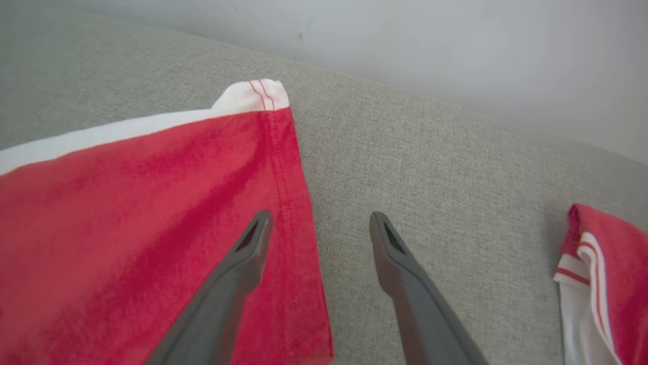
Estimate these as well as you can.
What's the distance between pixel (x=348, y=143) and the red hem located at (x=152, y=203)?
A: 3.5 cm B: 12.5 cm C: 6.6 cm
B
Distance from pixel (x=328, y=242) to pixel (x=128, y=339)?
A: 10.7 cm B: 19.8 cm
A
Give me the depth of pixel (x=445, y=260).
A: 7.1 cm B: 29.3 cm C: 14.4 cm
C
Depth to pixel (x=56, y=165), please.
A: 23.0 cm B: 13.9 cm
B
